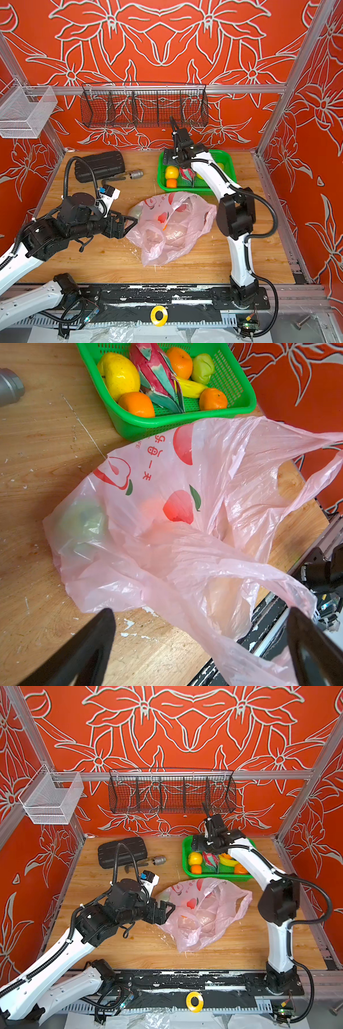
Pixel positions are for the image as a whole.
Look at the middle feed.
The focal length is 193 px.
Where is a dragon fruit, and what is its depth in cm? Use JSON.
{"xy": [155, 376], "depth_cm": 39.1}
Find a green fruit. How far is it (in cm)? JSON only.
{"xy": [83, 523], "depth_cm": 24.3}
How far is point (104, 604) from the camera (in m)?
0.245
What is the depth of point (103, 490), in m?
0.253
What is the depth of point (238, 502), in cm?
31.6
